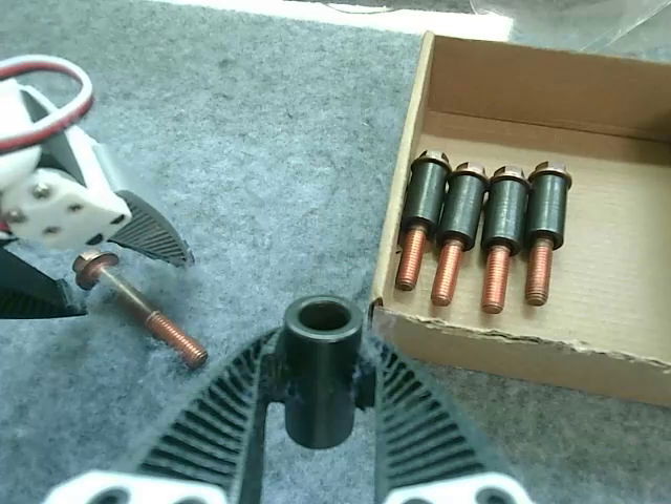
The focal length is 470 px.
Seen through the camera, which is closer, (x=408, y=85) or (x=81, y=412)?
(x=81, y=412)

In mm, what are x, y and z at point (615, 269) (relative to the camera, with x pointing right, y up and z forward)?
(127, -8, 224)

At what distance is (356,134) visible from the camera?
271 mm

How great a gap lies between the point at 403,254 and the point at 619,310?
0.327ft

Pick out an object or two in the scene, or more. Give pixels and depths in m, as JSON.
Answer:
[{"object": "cardboard box", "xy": [404, 179], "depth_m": 0.190}, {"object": "bolt", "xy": [157, 320], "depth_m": 0.205}, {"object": "black sleeve", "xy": [320, 383], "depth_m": 0.113}]

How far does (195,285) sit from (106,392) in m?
0.057

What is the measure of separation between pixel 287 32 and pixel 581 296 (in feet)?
0.807

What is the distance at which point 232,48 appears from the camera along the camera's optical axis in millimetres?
311

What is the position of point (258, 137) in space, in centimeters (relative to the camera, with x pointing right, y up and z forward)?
(-5.1, 6.6, 27.0)

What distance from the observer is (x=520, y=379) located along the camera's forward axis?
19.8 cm

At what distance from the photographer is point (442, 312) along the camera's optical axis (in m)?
0.213

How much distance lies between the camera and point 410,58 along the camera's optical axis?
1.001ft

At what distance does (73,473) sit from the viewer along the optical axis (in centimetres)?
18.1

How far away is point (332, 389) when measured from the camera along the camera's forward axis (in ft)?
0.377

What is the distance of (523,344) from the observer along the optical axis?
16.2 centimetres

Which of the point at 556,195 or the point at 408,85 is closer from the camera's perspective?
the point at 556,195

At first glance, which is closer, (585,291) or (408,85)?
(585,291)

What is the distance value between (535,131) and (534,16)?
0.369ft
